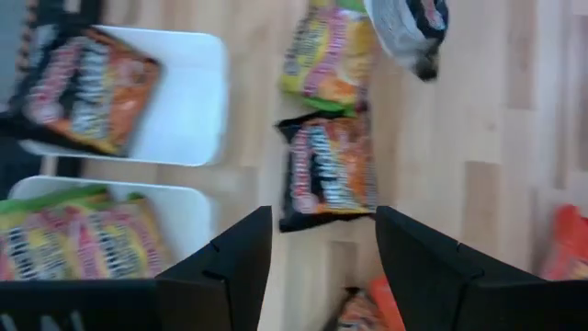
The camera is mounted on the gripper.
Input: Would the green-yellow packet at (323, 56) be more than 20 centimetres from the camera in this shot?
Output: Yes
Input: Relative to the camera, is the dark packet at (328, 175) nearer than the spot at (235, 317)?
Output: No
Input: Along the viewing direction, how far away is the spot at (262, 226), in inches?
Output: Approximately 3 inches.
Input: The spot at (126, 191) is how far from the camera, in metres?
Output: Maybe 0.36 metres.
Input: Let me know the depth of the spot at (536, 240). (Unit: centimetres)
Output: Around 38 centimetres.
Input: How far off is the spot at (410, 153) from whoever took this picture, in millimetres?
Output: I'd estimate 385 millimetres.
